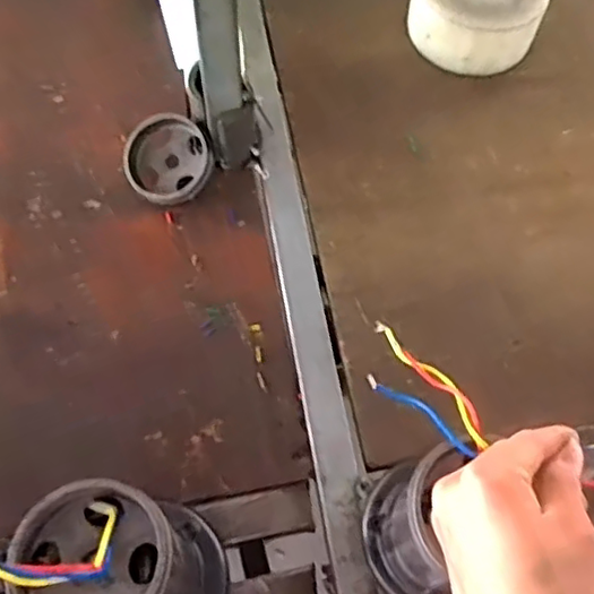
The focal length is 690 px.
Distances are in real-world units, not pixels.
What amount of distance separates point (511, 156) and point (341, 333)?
290mm

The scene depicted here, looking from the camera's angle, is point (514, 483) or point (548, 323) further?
point (548, 323)

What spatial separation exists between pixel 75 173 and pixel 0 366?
0.724ft

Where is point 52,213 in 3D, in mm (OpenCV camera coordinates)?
(-256, -88, 729)

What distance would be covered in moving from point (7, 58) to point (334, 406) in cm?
57.3

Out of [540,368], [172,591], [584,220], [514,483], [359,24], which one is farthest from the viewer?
[359,24]

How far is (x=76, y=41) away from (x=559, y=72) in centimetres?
58.4

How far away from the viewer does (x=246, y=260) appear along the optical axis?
0.693m

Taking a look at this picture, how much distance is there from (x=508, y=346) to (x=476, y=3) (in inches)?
14.79

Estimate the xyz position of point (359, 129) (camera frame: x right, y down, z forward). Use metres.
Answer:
(0.069, -0.186, 0.755)

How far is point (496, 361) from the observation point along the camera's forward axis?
0.644m

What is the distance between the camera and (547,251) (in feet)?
2.311

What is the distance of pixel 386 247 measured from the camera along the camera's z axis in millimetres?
693

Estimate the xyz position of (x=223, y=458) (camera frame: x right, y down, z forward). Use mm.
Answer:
(-64, 141, 616)

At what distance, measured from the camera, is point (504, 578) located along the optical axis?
12.80 inches

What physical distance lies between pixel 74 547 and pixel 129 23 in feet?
2.088

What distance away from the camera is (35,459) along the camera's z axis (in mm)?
623

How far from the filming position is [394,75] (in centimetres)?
79.0

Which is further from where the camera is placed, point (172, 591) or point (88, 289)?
point (88, 289)

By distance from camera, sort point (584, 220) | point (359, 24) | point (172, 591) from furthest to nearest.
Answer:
point (359, 24) → point (584, 220) → point (172, 591)

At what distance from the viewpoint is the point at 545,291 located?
68.6cm

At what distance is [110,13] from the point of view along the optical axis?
0.847m

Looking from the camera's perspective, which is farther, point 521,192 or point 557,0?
point 557,0
